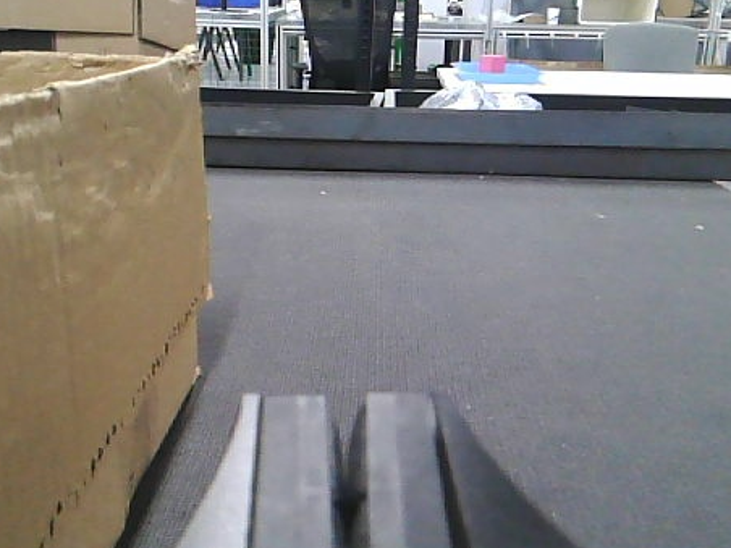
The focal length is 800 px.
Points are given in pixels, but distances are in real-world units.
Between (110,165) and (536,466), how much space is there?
25.5 centimetres

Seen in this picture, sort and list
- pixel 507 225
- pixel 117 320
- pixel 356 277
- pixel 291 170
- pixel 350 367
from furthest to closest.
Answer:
1. pixel 291 170
2. pixel 507 225
3. pixel 356 277
4. pixel 350 367
5. pixel 117 320

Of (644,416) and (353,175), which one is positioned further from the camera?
(353,175)

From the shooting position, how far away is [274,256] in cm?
69.3

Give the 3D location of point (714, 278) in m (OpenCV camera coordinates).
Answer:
(0.292, 0.004, 0.683)

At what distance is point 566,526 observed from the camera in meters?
0.367

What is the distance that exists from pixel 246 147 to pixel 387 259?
0.394 m

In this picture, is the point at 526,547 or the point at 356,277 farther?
the point at 356,277

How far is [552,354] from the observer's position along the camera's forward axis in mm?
534

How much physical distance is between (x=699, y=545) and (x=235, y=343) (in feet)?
1.005

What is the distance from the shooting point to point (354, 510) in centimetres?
9.0

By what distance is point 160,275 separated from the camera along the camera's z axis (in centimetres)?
37.1

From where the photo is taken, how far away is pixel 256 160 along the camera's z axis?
1.034 m

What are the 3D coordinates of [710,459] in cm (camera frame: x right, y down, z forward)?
(17.7, 9.5, 42.2)

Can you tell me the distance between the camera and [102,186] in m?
0.295

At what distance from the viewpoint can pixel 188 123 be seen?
0.414m

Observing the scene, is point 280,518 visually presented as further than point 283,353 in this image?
No

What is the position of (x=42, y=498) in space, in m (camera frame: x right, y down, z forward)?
(-0.100, 0.070, 0.251)

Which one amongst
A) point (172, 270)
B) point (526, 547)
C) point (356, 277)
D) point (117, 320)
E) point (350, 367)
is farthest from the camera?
point (356, 277)

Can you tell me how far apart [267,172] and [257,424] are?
931mm

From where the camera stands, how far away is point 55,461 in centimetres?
26.0

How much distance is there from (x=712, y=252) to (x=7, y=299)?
677mm

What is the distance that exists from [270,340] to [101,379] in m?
0.255
